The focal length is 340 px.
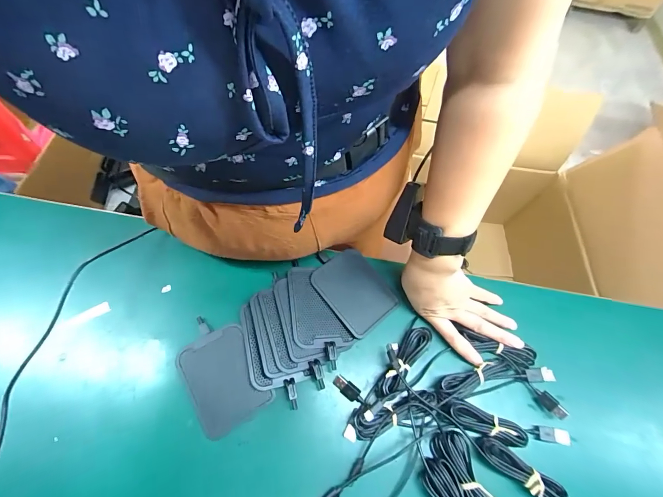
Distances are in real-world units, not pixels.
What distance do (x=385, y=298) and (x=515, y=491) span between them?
242mm

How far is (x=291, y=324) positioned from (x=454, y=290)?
0.635ft

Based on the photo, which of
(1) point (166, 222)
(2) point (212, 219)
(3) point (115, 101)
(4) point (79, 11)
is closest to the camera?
(4) point (79, 11)

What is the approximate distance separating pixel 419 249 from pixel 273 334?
186mm

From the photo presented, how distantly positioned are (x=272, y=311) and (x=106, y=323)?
19.9 centimetres

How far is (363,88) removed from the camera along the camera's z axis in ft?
0.574

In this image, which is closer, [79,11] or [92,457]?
[79,11]

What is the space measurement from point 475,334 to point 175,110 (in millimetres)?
386

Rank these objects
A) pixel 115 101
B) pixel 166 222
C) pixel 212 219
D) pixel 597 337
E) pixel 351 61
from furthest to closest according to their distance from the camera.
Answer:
pixel 597 337, pixel 166 222, pixel 212 219, pixel 351 61, pixel 115 101

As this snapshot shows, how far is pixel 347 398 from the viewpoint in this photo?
37.7 cm

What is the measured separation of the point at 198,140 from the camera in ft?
0.546

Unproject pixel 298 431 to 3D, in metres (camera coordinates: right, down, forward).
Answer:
(-0.036, 0.204, 0.372)

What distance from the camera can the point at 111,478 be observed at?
0.339 meters

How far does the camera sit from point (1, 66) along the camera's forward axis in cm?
12.8

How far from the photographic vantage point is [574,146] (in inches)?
32.38

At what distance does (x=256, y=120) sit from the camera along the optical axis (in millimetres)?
160

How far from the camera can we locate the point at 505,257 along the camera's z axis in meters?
1.018

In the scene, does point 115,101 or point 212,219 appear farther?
point 212,219

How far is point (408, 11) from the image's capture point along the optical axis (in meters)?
0.145

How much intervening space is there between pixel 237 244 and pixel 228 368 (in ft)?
0.459

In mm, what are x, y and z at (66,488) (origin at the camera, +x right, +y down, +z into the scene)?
(-256, 232, 325)

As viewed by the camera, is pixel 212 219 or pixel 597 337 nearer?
pixel 212 219

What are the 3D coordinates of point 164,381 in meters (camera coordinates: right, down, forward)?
(-0.196, 0.157, 0.394)
